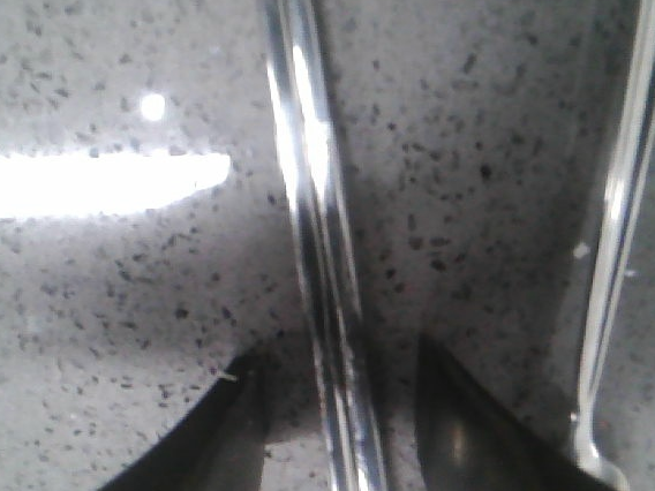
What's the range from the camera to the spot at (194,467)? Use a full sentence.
The distance between the lens and the spot at (194,467) is 7.5 centimeters.
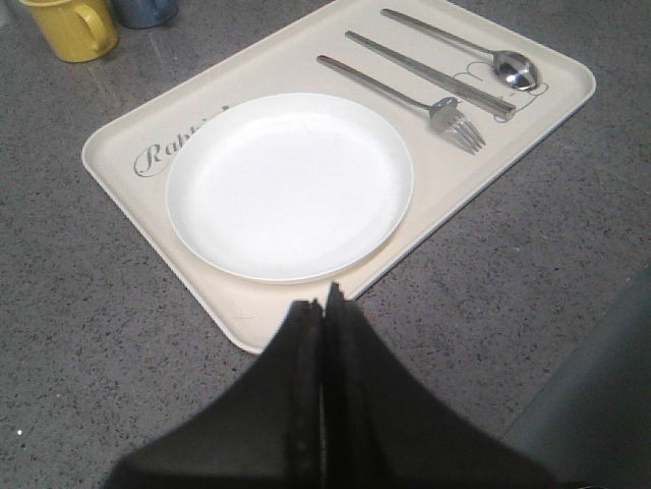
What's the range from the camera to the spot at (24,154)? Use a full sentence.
The distance between the lens and the spot at (24,154) is 43.2 centimeters.
